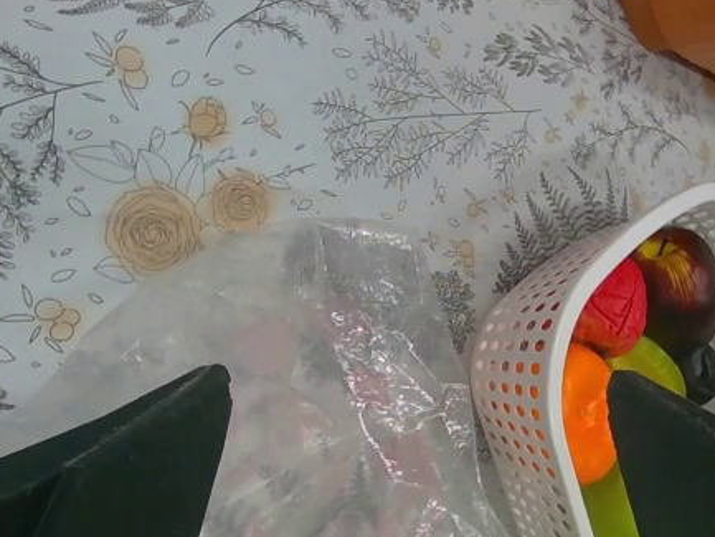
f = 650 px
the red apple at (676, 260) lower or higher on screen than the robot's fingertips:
Higher.
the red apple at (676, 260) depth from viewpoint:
41.9cm.
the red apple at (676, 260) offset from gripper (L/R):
Right: 16.4cm.
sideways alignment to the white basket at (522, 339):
Right: 5.3cm.
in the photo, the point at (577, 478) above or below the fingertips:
Below.
